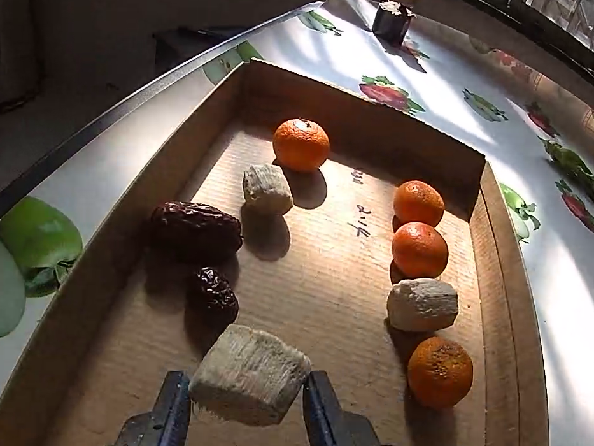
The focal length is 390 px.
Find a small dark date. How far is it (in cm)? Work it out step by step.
Location: (201, 234)
Opposite edges: (148, 227), (242, 239)
Size in pixels = √((242 − 148)² + (239 − 227)²) = 95 px
Actual size ≈ 4.4 cm
Depth = focal length × actual size / size in pixels = 390 × 4.4 / 95 = 18.1 cm
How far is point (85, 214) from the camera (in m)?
0.184
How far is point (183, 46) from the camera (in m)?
0.973
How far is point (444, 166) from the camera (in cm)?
26.7
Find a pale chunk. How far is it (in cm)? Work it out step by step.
Location: (250, 378)
Opposite edges: (207, 353), (292, 401)
Size in pixels = √((292 − 207)² + (401 − 353)²) = 98 px
Actual size ≈ 2.8 cm
Depth = focal length × actual size / size in pixels = 390 × 2.8 / 98 = 11.1 cm
